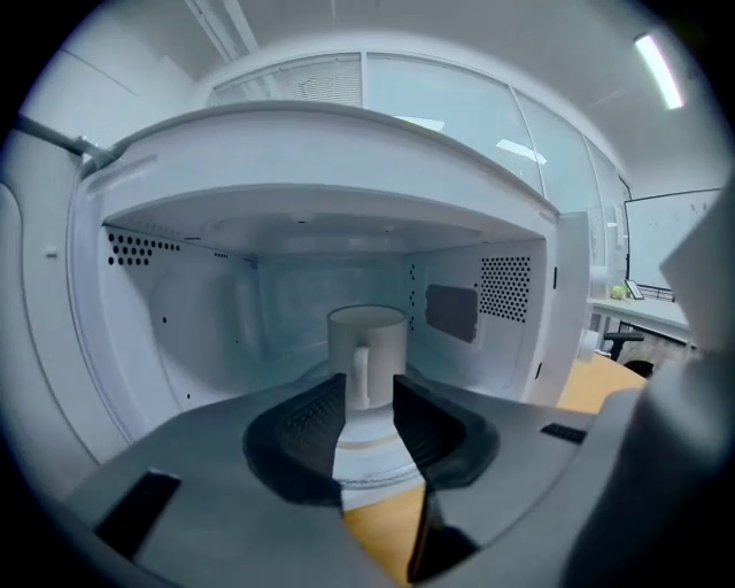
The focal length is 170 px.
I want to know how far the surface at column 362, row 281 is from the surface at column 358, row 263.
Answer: 3.7 cm
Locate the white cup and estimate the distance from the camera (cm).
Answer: column 368, row 343, 14.3 cm
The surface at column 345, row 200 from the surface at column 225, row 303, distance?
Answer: 18.6 cm
